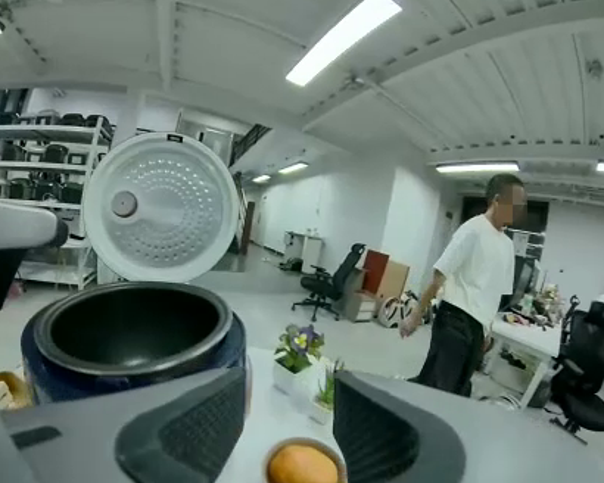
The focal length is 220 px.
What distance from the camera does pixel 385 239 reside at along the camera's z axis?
10.605 feet

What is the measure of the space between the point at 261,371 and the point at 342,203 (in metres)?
3.82

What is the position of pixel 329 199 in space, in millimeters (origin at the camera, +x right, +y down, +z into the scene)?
(543, -841, 4415)

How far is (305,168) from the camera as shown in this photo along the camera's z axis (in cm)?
527.3

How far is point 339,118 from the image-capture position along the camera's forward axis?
308.8cm

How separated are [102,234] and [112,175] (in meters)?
0.10

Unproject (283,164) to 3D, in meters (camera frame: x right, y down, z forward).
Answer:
(-0.447, -1.935, 5.431)

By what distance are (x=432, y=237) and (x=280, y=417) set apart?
426.2cm

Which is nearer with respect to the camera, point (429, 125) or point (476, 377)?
point (476, 377)

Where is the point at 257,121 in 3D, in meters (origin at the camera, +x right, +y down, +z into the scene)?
(-0.639, -1.771, 3.051)

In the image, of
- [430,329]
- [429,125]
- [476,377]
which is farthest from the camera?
[430,329]

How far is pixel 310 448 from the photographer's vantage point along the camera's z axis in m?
0.23

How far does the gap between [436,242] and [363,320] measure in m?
2.28

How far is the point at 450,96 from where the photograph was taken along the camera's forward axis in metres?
1.98

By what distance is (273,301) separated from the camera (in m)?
3.13

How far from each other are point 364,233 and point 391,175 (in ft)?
3.20

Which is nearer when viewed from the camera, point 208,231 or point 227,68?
point 208,231

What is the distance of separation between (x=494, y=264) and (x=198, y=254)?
1.19 metres

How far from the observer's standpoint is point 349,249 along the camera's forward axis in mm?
3745

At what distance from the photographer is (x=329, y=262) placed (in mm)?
4104

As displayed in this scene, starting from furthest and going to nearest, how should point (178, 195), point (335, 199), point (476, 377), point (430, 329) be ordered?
point (335, 199) > point (430, 329) > point (476, 377) > point (178, 195)

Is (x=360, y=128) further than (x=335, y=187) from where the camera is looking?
No

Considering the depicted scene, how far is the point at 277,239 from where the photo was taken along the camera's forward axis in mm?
5895
